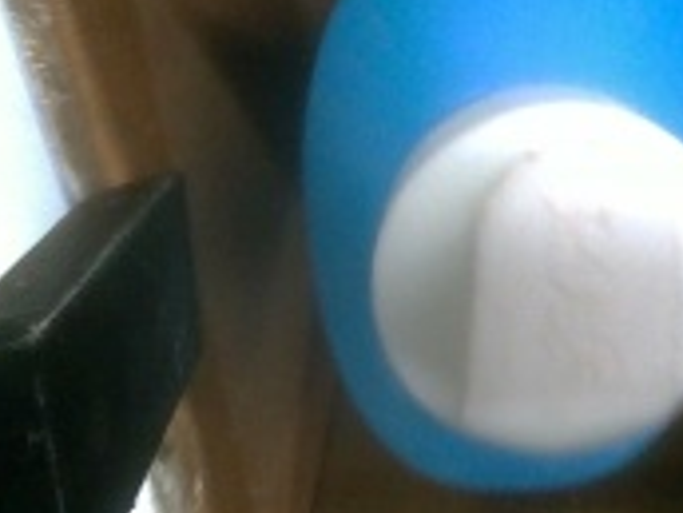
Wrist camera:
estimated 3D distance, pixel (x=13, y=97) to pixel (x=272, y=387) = 6.6 inches
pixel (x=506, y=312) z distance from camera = 3.2 inches
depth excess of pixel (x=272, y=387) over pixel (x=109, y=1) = 2.1 inches
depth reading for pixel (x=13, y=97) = 11.2 inches
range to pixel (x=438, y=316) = 3.3 inches
